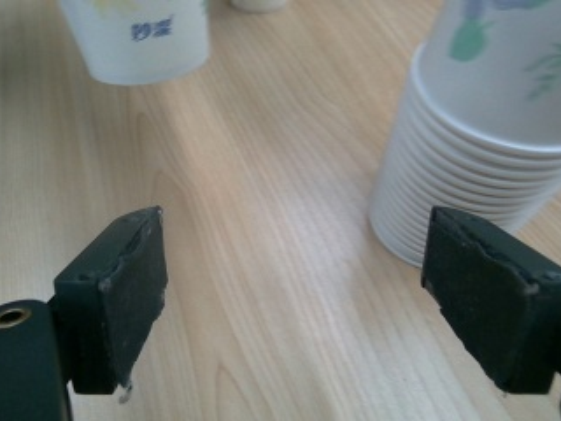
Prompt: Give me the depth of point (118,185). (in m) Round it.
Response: 0.24

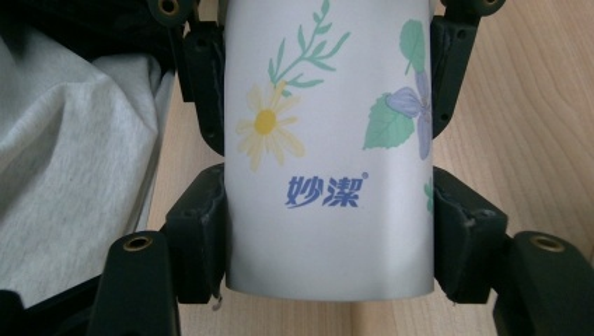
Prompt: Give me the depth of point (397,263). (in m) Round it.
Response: 0.06

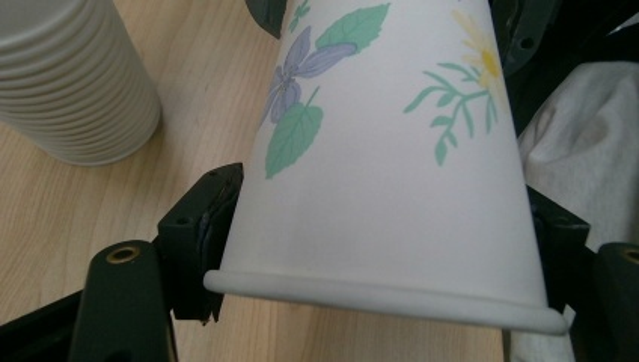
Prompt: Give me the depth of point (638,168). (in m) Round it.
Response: 0.20

